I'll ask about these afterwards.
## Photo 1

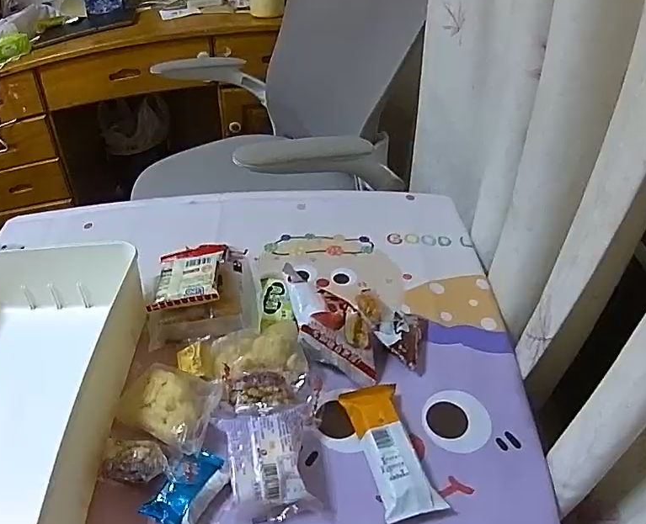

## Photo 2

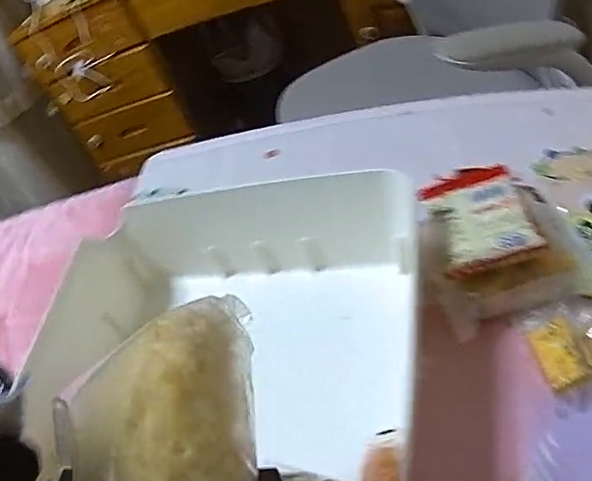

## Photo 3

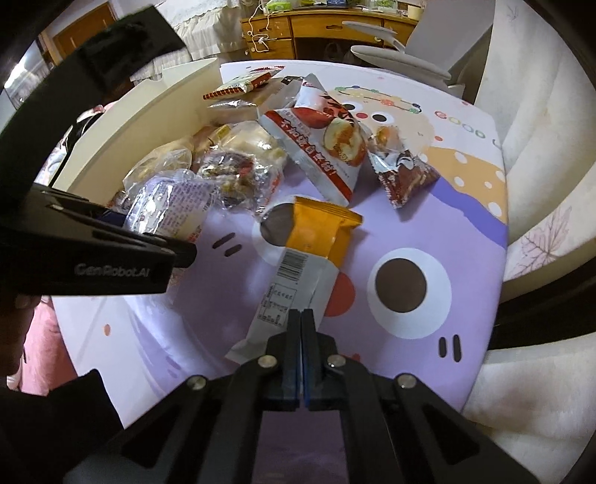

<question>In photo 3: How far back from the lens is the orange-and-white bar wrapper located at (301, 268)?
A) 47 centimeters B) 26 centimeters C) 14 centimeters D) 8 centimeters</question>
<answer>C</answer>
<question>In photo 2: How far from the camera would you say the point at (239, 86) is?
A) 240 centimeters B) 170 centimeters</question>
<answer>B</answer>
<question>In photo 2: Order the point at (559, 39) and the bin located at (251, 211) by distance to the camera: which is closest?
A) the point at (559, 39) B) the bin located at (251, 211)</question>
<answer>B</answer>
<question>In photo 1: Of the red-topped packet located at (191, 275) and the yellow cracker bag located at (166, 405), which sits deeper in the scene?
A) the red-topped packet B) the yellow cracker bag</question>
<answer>A</answer>
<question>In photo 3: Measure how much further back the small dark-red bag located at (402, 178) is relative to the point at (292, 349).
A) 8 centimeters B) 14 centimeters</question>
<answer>A</answer>
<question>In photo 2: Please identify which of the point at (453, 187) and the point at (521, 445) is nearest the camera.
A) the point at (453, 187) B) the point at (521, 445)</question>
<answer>B</answer>
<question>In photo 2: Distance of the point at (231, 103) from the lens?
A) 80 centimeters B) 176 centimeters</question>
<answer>B</answer>
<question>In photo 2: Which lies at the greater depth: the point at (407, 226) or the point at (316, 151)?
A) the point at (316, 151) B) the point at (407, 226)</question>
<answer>A</answer>
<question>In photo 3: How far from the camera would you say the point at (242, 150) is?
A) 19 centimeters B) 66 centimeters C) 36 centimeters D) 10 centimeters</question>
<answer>A</answer>
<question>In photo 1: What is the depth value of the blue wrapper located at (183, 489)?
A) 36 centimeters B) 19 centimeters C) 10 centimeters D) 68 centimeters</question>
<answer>A</answer>
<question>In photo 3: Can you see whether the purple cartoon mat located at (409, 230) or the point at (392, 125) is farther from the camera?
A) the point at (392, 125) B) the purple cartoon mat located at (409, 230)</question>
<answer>A</answer>
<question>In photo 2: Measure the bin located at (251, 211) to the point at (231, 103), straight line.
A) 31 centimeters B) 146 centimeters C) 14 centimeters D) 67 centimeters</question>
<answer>B</answer>
